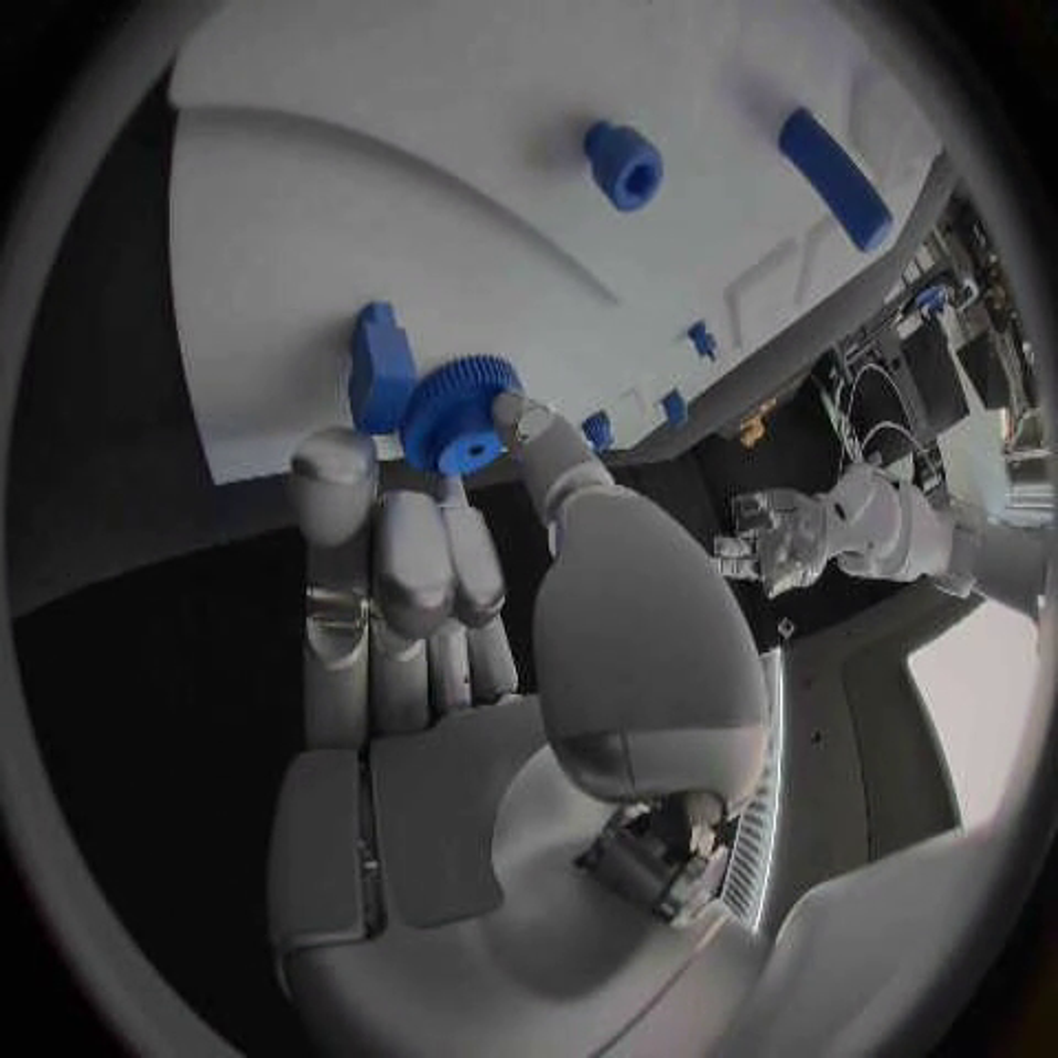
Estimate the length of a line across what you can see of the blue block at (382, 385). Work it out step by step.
Actual size ~ 3.1 cm
Edge pixels: (382, 303), (382, 433)
Size in pixels = 433 - 303 = 130 px
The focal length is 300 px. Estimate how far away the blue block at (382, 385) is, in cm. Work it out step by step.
Distance = focal length * actual size / size in pixels = 300 * 3.1 / 130 = 7.2 cm
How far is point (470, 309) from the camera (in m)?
0.092
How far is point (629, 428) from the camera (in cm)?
28.4
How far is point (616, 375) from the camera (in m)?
0.178
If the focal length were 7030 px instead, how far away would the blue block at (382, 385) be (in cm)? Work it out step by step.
Distance = focal length * actual size / size in pixels = 7030 * 3.1 / 130 = 167.6 cm
